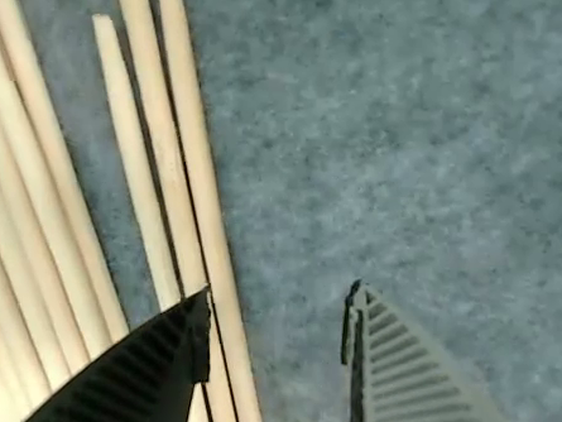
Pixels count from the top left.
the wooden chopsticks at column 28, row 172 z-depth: 12.3 centimetres
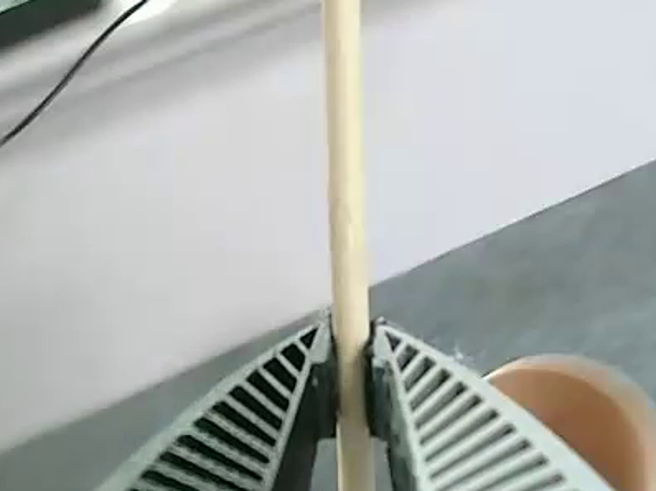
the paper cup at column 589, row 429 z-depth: 26.6 centimetres
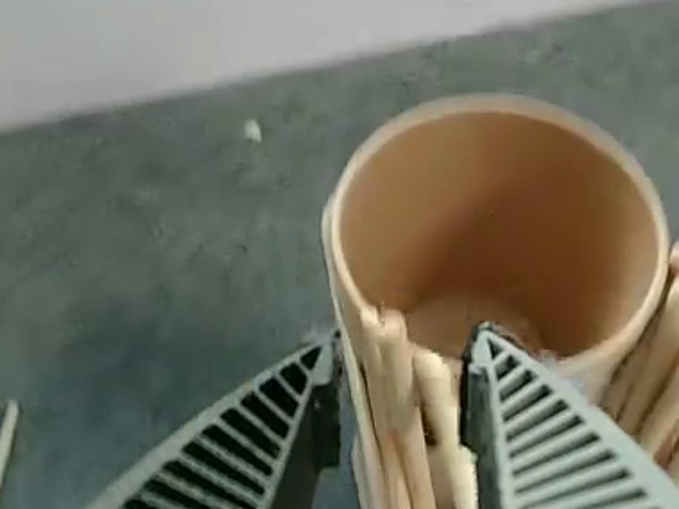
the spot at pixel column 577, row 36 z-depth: 50.1 centimetres
